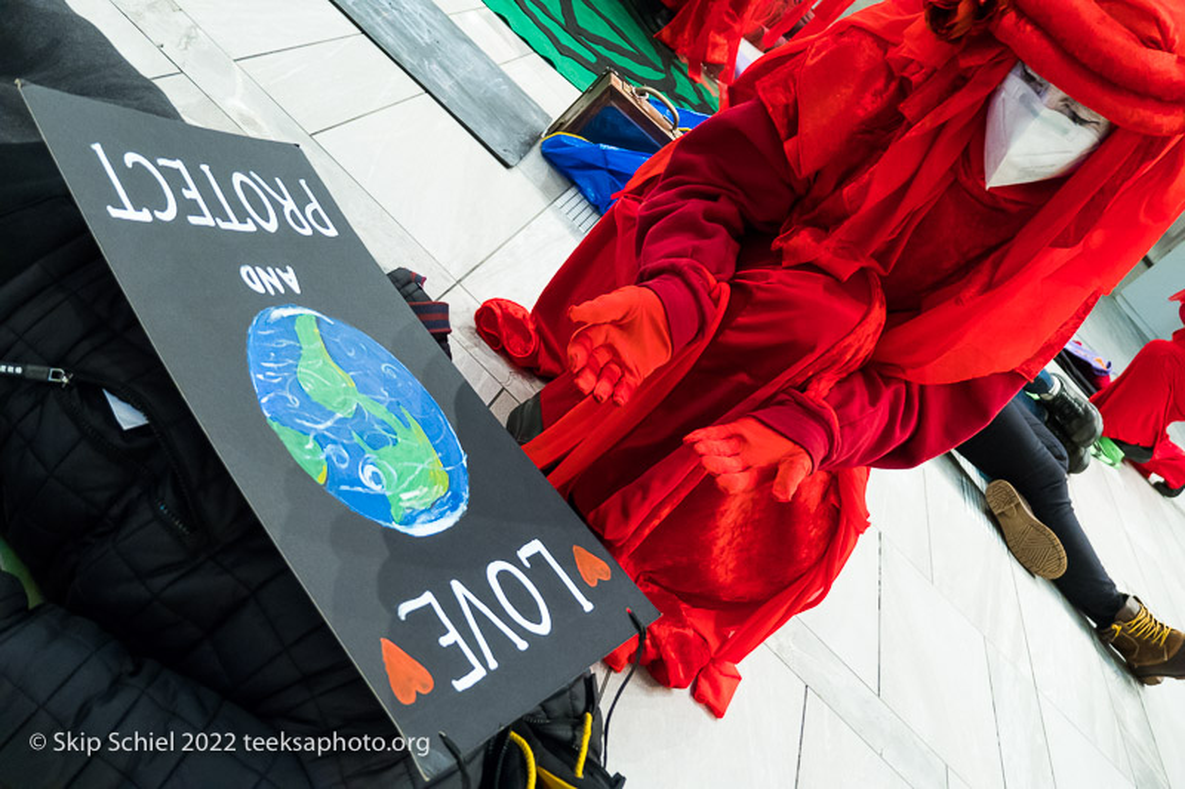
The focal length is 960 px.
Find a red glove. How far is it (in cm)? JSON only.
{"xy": [750, 456], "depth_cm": 99.1}
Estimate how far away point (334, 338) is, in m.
0.89
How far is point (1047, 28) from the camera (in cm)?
88.6
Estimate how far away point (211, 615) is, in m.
0.82
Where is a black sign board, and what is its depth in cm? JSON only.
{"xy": [342, 422], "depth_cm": 84.2}
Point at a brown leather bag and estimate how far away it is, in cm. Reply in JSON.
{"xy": [619, 116], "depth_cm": 212.5}
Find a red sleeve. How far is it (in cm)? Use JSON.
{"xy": [889, 418], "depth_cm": 113.7}
